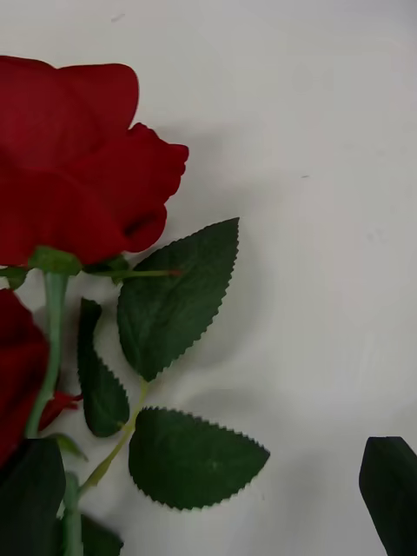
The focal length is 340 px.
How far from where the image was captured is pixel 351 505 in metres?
0.14

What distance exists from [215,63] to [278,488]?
183 mm

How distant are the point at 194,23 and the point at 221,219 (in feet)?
0.28

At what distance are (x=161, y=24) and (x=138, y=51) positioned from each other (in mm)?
15

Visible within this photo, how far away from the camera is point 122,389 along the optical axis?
14.8 centimetres

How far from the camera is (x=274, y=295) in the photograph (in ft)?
0.47

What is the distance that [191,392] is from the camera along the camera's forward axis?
5.82 inches

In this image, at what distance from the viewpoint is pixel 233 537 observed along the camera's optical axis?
0.484ft

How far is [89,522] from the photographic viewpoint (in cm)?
15.0

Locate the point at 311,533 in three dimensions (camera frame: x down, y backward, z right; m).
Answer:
(0.109, -0.144, 0.046)

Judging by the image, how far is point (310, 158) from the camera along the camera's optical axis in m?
0.14

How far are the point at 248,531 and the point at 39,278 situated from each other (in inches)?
5.65

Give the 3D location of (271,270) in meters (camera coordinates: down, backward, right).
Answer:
(-0.004, -0.143, 0.028)

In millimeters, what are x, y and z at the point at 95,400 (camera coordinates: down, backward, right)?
(51, -144, -46)

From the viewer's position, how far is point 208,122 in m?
0.14

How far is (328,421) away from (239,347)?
0.159 feet

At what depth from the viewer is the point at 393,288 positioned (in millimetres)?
138

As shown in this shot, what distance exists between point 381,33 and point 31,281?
0.592 ft
